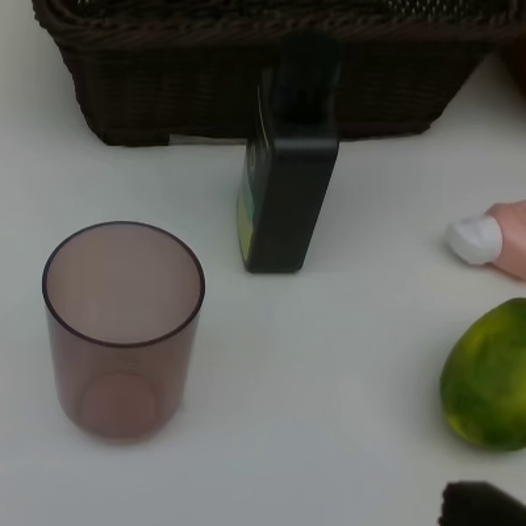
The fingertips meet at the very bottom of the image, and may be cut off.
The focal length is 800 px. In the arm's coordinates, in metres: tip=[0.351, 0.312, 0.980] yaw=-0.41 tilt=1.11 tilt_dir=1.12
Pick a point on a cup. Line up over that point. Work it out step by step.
Cup: at (122, 329)
Spot straight below the gripper: below the picture
Error right in the picture ≈ -0.001 m
Error up in the picture ≈ 0.201 m
Picture right, in the arm's axes = (cos(yaw), sin(yaw)) = (cos(-0.41), sin(-0.41)) = (0.917, -0.399)
Picture up, in the arm's axes = (-sin(yaw), cos(yaw)) = (0.399, 0.917)
Move = error right × picture right + error up × picture up = -0.001 × (0.917, -0.399) + 0.201 × (0.399, 0.917) = (0.079, 0.185) m
Goal = tip + move = (0.351, 0.312) + (0.079, 0.185) = (0.430, 0.497) m
Distance to move = √(0.079² + 0.185²) = 0.201 m
Lined up already (within 0.02 m)? 0.201 ≥ 0.02, so no
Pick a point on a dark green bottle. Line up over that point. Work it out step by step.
Dark green bottle: at (292, 171)
Spot straight below the gripper: below the picture
Error right in the picture ≈ 0.086 m
Error up in the picture ≈ 0.281 m
Picture right, in the arm's axes = (cos(yaw), sin(yaw)) = (cos(-0.41), sin(-0.41)) = (0.917, -0.399)
Picture up, in the arm's axes = (-sin(yaw), cos(yaw)) = (0.399, 0.917)
Move = error right × picture right + error up × picture up = 0.086 × (0.917, -0.399) + 0.281 × (0.399, 0.917) = (0.191, 0.223) m
Goal = tip + move = (0.351, 0.312) + (0.191, 0.223) = (0.542, 0.535) m
Distance to move = √(0.191² + 0.223²) = 0.294 m
Lined up already (within 0.02 m)? 0.294 ≥ 0.02, so no
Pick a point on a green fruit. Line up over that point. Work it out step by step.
Green fruit: at (509, 374)
Spot straight below the gripper: below the picture
Error right in the picture ≈ 0.189 m
Error up in the picture ≈ 0.177 m
Picture right, in the arm's axes = (cos(yaw), sin(yaw)) = (cos(-0.41), sin(-0.41)) = (0.917, -0.399)
Picture up, in the arm's axes = (-sin(yaw), cos(yaw)) = (0.399, 0.917)
Move = error right × picture right + error up × picture up = 0.189 × (0.917, -0.399) + 0.177 × (0.399, 0.917) = (0.244, 0.087) m
Goal = tip + move = (0.351, 0.312) + (0.244, 0.087) = (0.595, 0.399) m
Distance to move = √(0.244² + 0.087²) = 0.259 m
Lined up already (within 0.02 m)? 0.259 ≥ 0.02, so no
